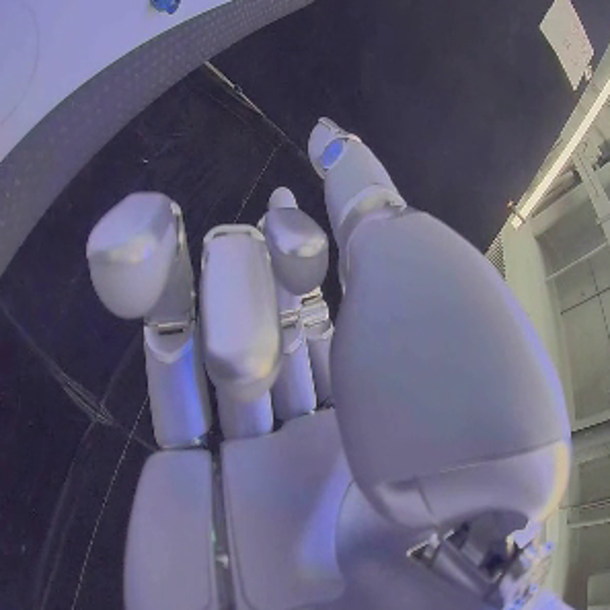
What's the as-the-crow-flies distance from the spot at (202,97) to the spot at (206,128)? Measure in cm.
10
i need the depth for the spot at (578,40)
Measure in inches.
21
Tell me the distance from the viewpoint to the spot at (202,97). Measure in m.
0.80
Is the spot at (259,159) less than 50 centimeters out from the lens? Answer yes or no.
No
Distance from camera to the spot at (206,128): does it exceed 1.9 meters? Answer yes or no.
No
